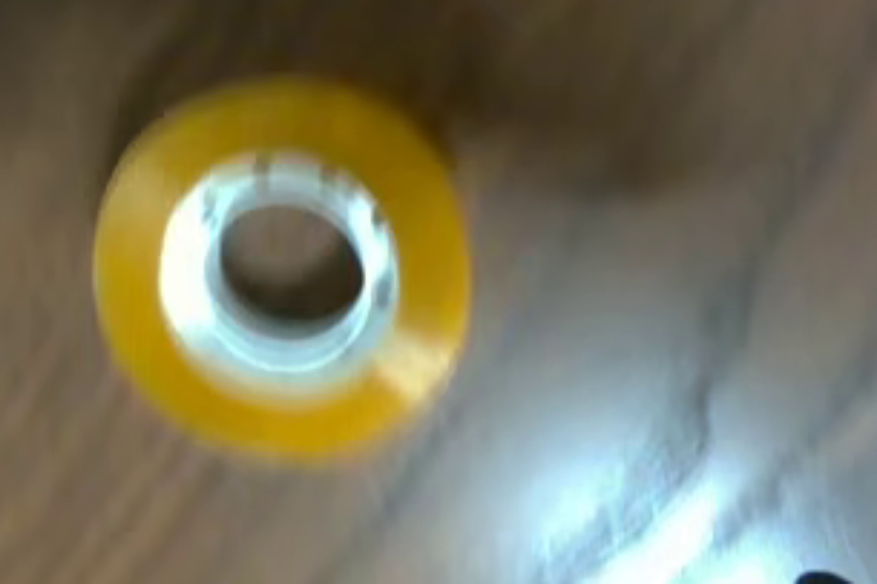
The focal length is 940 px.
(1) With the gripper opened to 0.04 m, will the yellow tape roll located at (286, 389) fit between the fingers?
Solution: No.
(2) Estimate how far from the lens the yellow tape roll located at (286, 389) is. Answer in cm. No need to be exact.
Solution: 14 cm.
